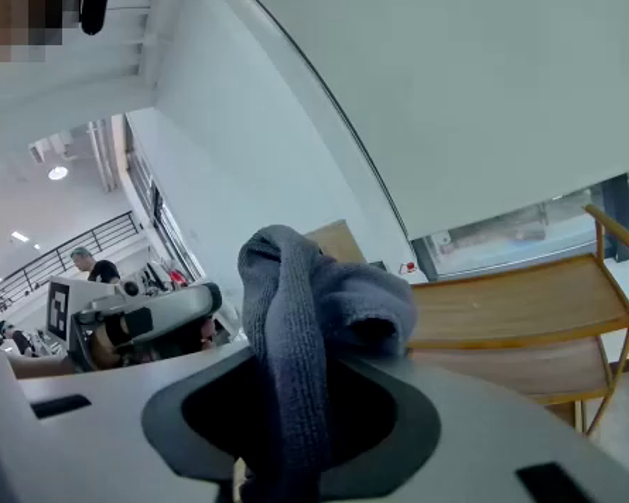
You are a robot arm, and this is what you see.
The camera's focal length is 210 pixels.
(1) How far back is the surface at x=168, y=119 relative to the surface at x=430, y=181, as seen by the camera? A rough figure will do.
Solution: About 61 cm further away.
(2) which one closer to camera, the surface at x=388, y=173 or the surface at x=150, y=110?
Solution: The surface at x=388, y=173 is nearer.
(3) Depth of the surface at x=116, y=147 from the viewer? A rough figure will do.
Solution: Approximately 378 cm.
(4) Give me the depth of the surface at x=184, y=55. A rough figure will do.
Solution: 96 cm, roughly.
(5) distance from camera to the surface at x=215, y=150? A rough figure will do.
Solution: That's 119 cm.
(6) Report the point-to-point distance between the surface at x=430, y=181 and the surface at x=184, y=55. A rough figure will do.
Solution: 170 cm
(7) Distance from the surface at x=388, y=173 to the surface at x=116, y=147? A rough figure will do.
Solution: My estimate is 645 cm.
(8) What is the direct line distance between the surface at x=168, y=119 and the surface at x=150, y=110? A rough figure will do.
Solution: About 51 cm, straight-line.
